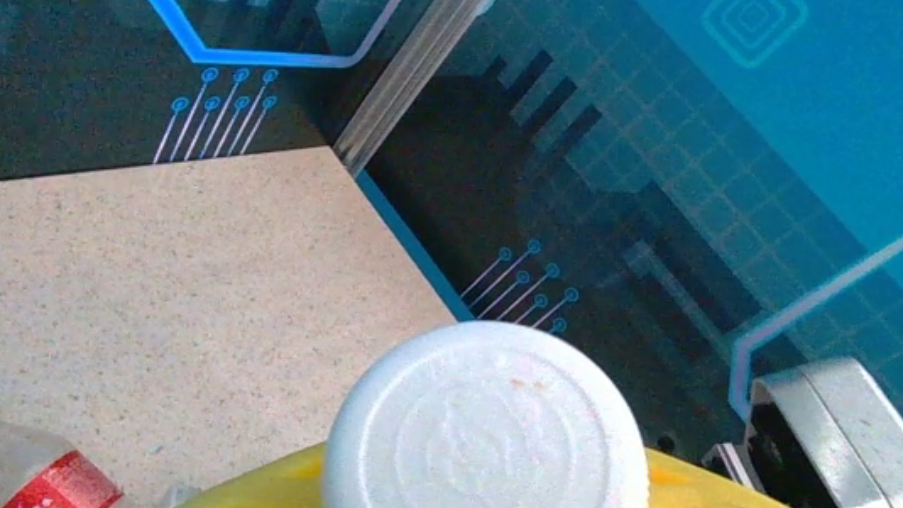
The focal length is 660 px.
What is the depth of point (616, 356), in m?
0.77
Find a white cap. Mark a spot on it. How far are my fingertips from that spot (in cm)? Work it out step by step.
Where the fingertips would meet: at (483, 484), depth ~ 9.3 cm
White cap: at (484, 493), depth ~ 6.0 cm
Forward = object depth - fingertip depth = 6.0 - 9.3 = -3.3 cm
Right of the fingertips ~ 0.0 cm
Down from the fingertips ~ -1.1 cm
Total distance = sqrt(forward**2 + right**2 + down**2) = sqrt((-3.3)**2 + 0.0**2 + (-1.1)**2) = 3.5 cm
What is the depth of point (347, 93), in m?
0.82
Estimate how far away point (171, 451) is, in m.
0.52
